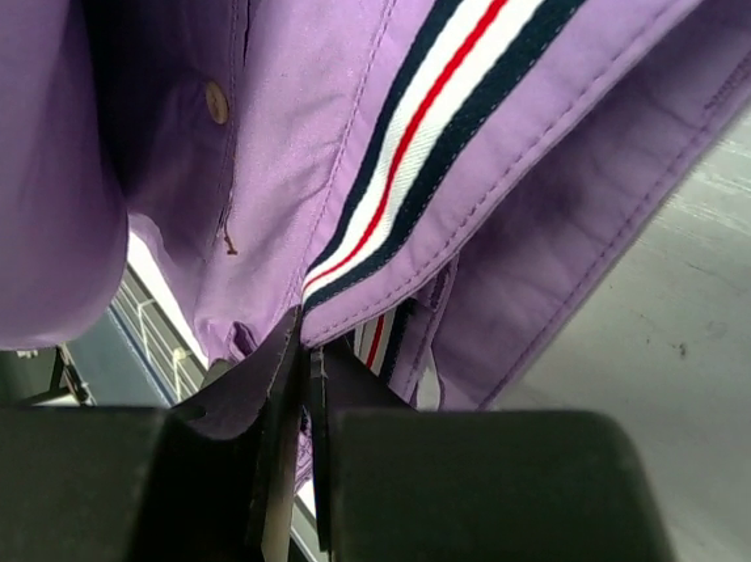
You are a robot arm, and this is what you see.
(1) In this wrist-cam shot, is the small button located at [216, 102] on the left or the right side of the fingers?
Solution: Left
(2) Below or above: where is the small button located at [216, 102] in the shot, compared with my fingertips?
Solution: Above
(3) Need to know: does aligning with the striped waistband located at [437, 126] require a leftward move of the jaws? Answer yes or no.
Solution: No
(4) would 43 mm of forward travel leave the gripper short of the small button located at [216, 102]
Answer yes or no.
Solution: Yes
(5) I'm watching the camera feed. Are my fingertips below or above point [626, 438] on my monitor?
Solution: Above
